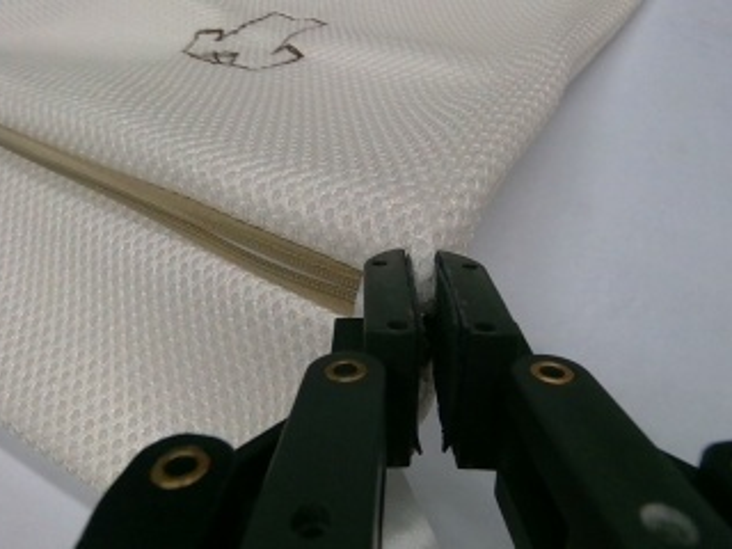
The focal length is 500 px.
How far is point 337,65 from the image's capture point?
8.45 inches

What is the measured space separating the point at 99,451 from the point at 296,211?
0.070 metres

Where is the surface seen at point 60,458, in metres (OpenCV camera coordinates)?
(-0.071, 0.043, 0.116)

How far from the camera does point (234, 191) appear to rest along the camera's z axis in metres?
0.137

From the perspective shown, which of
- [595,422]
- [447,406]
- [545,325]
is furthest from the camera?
[545,325]

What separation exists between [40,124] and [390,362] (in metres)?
0.178

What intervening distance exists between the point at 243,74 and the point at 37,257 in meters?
0.110

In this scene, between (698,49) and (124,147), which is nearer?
(124,147)

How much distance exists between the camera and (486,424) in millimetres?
77

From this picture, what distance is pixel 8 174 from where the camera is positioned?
0.185 metres

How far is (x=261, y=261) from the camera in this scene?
129mm

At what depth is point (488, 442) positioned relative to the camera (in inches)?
3.06

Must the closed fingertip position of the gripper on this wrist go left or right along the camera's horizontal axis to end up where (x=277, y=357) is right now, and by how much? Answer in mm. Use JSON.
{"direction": "left", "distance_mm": 31}

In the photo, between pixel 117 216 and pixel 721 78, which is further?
pixel 721 78

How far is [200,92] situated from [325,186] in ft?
0.344

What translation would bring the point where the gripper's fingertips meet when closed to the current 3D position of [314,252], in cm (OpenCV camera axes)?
(-2.4, -1.2, 1.2)

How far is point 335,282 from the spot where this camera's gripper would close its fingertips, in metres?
0.020

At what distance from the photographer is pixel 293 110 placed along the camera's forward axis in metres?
0.184

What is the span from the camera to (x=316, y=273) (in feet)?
0.399

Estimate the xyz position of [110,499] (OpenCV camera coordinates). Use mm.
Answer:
(-27, 24, 53)

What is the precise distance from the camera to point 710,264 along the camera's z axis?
0.532 ft

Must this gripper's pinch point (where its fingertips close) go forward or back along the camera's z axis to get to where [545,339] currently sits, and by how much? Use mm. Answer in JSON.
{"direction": "forward", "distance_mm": 40}

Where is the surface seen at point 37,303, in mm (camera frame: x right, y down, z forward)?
(-99, 9, 151)

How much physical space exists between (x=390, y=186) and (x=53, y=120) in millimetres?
137

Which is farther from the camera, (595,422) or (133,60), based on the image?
(133,60)

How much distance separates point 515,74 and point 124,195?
0.146 metres

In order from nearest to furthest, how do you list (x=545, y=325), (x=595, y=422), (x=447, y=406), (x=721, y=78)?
(x=595, y=422), (x=447, y=406), (x=545, y=325), (x=721, y=78)
